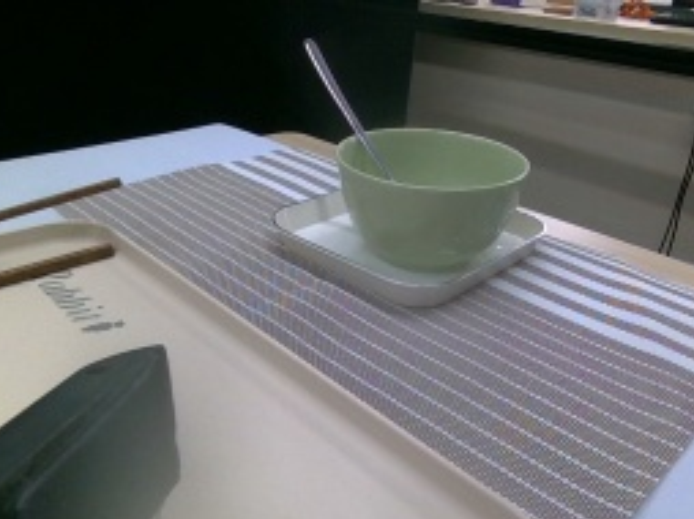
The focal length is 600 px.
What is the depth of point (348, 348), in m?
0.305
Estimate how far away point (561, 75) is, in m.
1.472
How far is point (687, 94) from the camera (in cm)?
131.7
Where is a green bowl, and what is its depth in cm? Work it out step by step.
Location: (430, 217)
Edge pixels: (345, 199), (517, 199)
Size in the image = 517 - 345 = 172 px
Physical size ≈ 10.2 cm
Depth = focal length * physical size / size in the image = 600 * 10.2 / 172 = 35.6 cm
